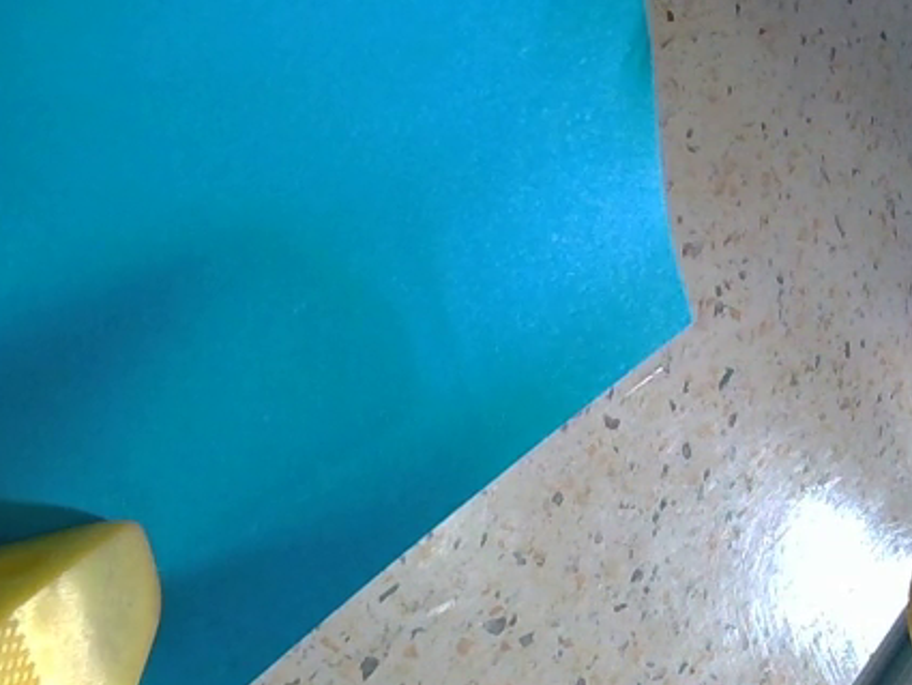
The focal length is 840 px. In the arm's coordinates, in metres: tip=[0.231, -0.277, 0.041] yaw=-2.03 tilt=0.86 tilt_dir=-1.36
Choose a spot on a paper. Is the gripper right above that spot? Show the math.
Paper: pixel (247, 202)
Where the gripper would land: (377, 511)
Error right in the picture ≈ -0.021 m
Error up in the picture ≈ 0.042 m
Picture right, in the arm's axes = (cos(yaw), sin(yaw)) = (cos(-2.03), sin(-2.03)) = (-0.443, -0.896)
Picture up, in the arm's axes = (-sin(yaw), cos(yaw)) = (0.896, -0.443)
Move = error right × picture right + error up × picture up = -0.021 × (-0.443, -0.896) + 0.042 × (0.896, -0.443) = (0.047, 0.000) m
Target = tip + move = (0.231, -0.277) + (0.047, 0.000) = (0.278, -0.277) m
Distance to move = √(0.047² + 0.000²) = 0.047 m
Lined up (within 0.02 m)? 0.047 ≥ 0.02, so no
